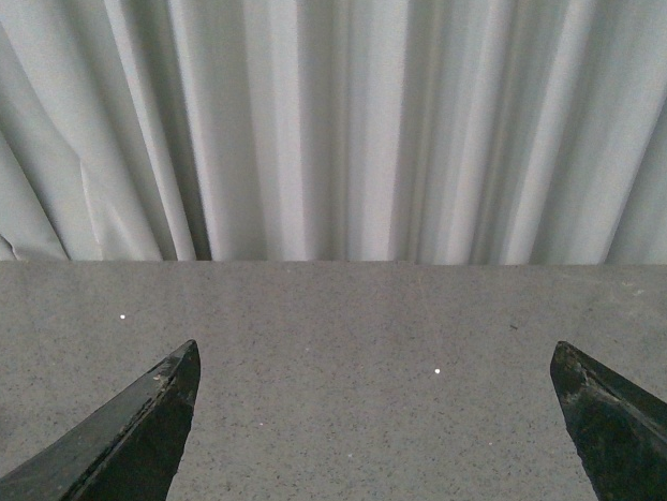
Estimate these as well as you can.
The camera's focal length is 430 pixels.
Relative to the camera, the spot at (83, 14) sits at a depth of 528 millimetres.
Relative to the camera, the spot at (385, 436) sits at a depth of 402 millimetres.
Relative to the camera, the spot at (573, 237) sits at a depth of 690 millimetres.
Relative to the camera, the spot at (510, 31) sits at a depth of 539 millimetres.
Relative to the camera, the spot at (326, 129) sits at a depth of 626 millimetres.
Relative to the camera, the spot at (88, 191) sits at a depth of 628 millimetres.
